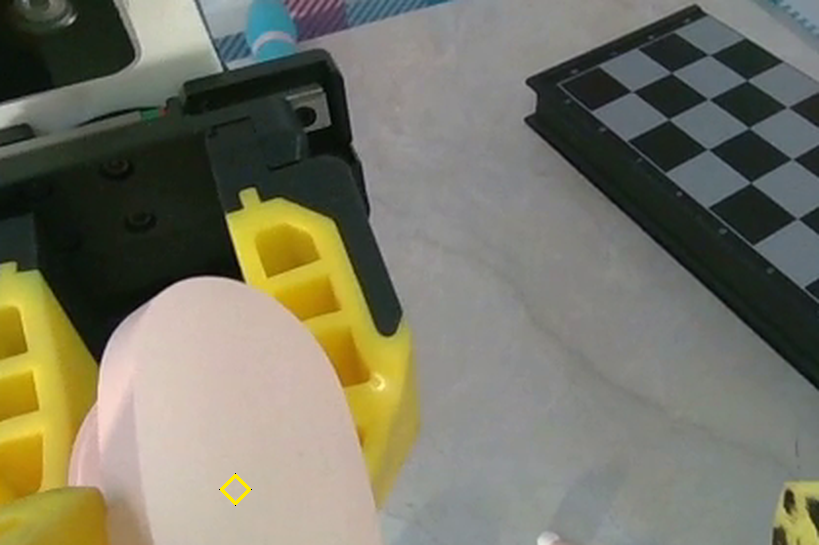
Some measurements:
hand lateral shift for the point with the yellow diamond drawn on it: left: 2.7 cm
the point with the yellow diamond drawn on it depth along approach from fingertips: 0.6 cm
